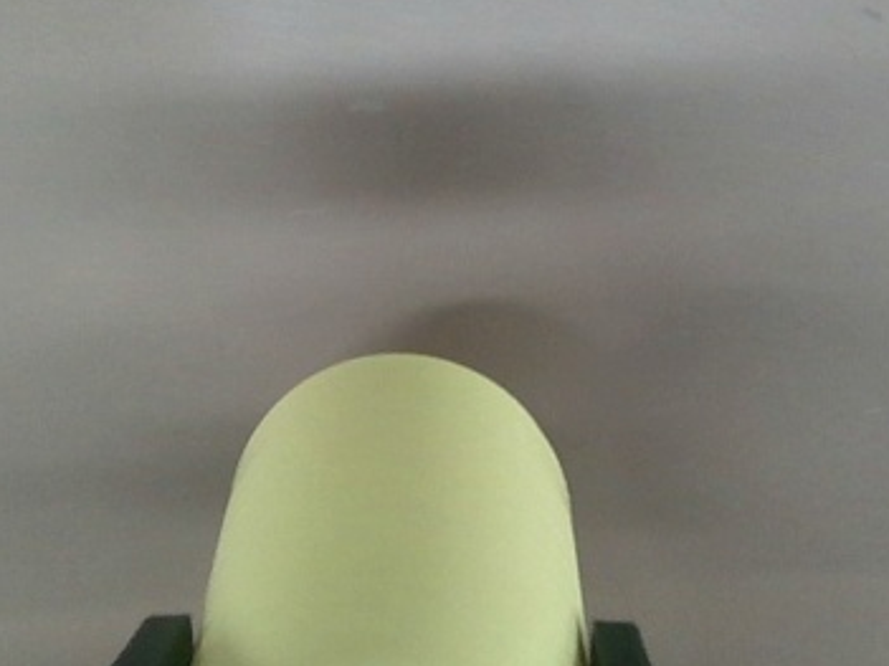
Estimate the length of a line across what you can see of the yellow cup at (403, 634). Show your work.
Real size ≈ 5.4 cm
Endpoints: (203, 634), (583, 634)
Size in the image = 583 - 203 = 380 px
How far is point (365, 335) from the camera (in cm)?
25.5
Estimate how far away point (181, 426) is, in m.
0.261
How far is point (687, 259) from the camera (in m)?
0.250
